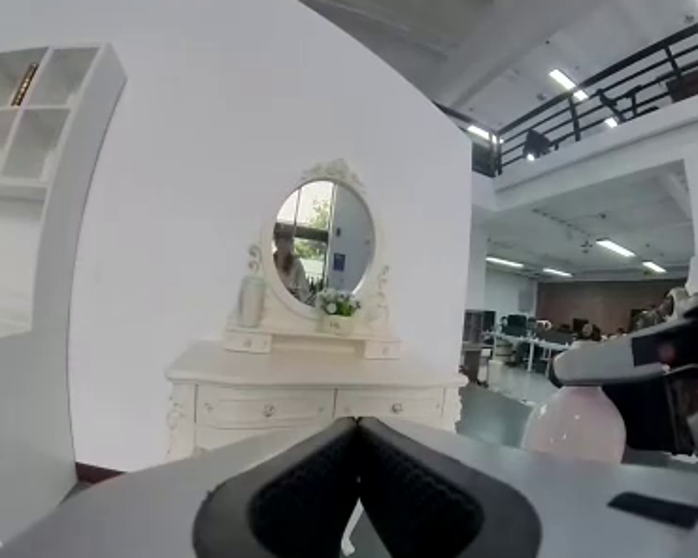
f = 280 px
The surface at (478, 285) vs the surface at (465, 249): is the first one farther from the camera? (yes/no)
yes
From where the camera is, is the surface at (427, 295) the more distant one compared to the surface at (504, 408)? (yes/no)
no
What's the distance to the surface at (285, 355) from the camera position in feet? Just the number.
3.5
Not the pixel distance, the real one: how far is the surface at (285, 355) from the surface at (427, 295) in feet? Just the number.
2.5
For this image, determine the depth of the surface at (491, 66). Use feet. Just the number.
12.3
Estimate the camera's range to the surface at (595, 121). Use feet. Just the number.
8.2
